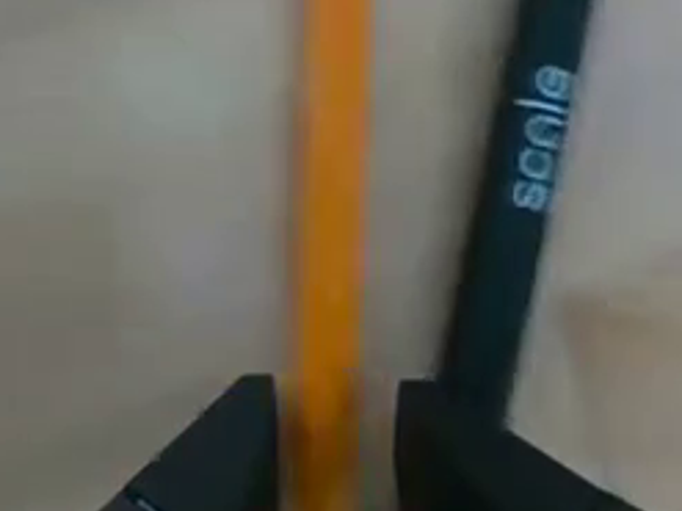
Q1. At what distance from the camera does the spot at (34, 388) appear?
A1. 9.9 cm

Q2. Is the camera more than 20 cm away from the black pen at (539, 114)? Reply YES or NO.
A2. NO

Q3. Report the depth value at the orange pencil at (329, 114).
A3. 10.8 cm

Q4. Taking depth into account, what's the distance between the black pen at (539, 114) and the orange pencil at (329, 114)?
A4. 2.7 cm

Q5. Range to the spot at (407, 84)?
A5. 11.3 cm

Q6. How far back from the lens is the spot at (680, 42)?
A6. 12.6 cm

